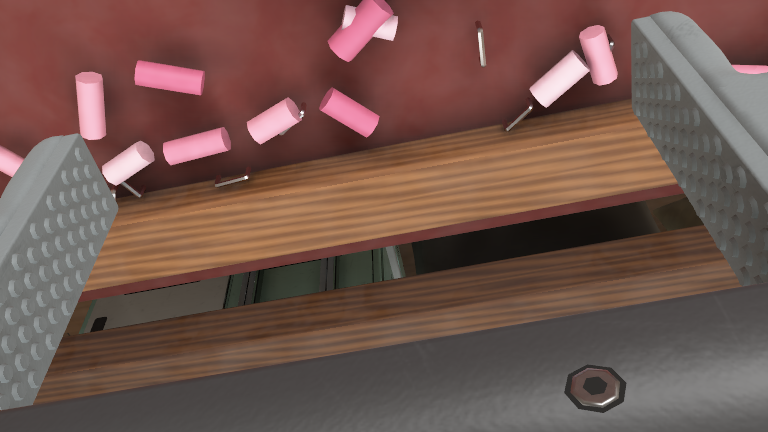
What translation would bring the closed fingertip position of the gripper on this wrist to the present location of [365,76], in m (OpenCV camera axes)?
(-0.009, -0.093, 0.444)

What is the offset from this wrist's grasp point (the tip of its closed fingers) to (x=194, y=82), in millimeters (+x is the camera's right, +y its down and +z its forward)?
(-138, -82, 410)

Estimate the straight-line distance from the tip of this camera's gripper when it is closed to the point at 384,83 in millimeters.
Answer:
457

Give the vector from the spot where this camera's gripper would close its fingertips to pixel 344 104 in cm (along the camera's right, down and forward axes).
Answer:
(-2.5, -6.7, 42.4)

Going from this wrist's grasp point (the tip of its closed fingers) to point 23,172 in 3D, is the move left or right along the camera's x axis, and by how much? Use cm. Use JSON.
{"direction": "left", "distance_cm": 6.3}

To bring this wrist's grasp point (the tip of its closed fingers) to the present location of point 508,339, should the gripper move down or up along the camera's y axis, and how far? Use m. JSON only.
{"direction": "down", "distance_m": 0.031}

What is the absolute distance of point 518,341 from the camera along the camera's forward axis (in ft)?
0.213

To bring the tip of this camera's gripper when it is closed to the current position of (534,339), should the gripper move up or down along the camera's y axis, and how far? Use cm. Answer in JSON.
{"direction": "down", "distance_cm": 3.1}

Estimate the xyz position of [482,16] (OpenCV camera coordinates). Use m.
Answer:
(0.076, -0.154, 0.568)

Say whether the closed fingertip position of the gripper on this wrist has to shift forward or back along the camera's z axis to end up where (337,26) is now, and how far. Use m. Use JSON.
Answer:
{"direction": "forward", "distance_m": 0.418}

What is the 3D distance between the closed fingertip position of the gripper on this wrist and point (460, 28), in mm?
445

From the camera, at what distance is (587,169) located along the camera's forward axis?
1.973 ft

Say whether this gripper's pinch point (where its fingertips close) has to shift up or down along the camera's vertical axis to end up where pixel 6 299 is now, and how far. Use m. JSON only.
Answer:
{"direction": "down", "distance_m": 0.033}

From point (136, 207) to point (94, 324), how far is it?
30.36 inches

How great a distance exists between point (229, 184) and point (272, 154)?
4.5 cm

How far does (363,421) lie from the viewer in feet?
0.202

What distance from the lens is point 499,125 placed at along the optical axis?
2.024 feet

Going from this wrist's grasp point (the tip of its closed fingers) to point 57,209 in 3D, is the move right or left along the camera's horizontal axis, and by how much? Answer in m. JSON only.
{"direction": "left", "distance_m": 0.055}

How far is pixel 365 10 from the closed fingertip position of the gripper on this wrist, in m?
0.398

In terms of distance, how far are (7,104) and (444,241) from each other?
0.855 meters
